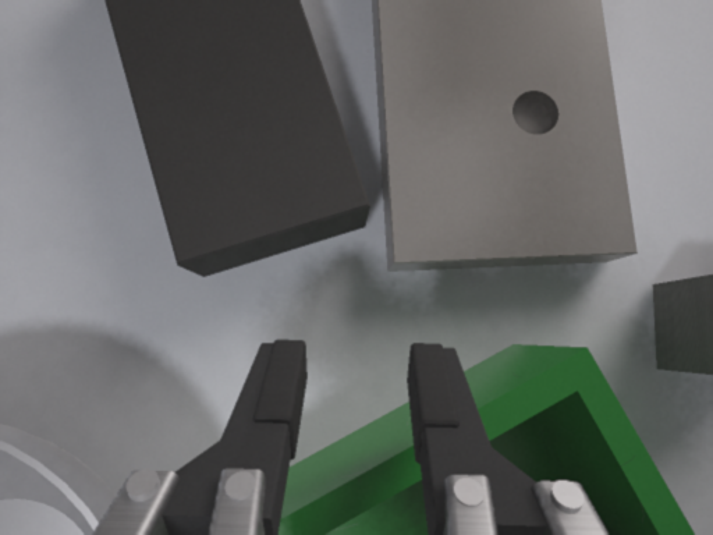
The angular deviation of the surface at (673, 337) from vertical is 0 degrees.
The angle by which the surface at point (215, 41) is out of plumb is 90 degrees.
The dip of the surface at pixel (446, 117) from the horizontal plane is 0 degrees.
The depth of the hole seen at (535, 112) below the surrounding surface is 0.6 centimeters.
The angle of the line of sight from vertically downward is 9 degrees.
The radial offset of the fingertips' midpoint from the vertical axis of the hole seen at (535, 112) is 10.2 centimeters.
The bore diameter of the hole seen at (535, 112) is 1.6 centimeters.
